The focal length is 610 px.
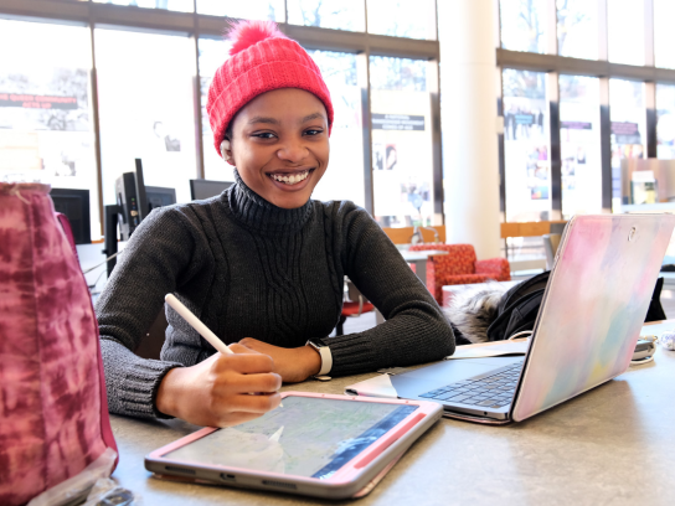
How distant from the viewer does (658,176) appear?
8.84 meters

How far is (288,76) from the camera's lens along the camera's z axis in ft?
3.75

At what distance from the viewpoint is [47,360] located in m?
0.45

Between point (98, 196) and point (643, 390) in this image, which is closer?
point (643, 390)

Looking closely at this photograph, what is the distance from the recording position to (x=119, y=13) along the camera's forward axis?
6.32 metres

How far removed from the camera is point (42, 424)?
44 cm

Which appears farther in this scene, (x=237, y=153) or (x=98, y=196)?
(x=98, y=196)

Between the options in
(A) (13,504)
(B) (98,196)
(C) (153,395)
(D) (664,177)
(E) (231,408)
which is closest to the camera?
(A) (13,504)

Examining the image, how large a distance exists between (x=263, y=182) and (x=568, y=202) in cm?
900

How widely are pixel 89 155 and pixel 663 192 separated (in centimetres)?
774

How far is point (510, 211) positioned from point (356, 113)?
9.06 ft

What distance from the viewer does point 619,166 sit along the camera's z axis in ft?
30.5

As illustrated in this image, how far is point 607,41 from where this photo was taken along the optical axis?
956cm

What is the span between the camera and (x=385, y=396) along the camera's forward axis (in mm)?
815

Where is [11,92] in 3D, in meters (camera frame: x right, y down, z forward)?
(-3.23, -1.60, 5.94)

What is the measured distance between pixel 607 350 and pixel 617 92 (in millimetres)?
10276

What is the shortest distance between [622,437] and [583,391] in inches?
6.9

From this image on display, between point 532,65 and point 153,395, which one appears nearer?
point 153,395

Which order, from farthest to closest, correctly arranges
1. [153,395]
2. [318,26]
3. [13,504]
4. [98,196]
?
[318,26] > [98,196] > [153,395] > [13,504]

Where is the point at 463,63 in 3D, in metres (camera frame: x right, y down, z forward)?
(1.39, -2.09, 6.80)

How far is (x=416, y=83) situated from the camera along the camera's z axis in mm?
8435

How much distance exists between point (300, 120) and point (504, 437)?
0.73 metres

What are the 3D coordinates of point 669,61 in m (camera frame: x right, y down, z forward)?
(5.43, -3.14, 10.19)
